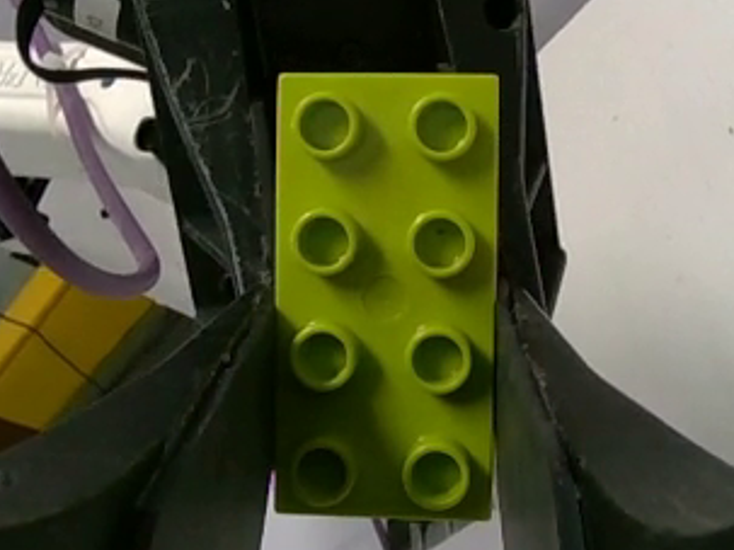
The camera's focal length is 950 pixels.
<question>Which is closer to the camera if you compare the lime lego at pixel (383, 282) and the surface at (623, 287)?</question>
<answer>the lime lego at pixel (383, 282)</answer>
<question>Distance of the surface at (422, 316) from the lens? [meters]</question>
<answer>0.137 m</answer>
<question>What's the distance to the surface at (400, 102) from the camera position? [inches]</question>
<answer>5.3 in</answer>
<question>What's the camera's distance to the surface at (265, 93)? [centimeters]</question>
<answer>20.5 cm</answer>
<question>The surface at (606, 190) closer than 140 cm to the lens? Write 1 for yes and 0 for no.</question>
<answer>1</answer>
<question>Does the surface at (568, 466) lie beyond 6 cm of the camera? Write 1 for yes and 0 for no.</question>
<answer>1</answer>
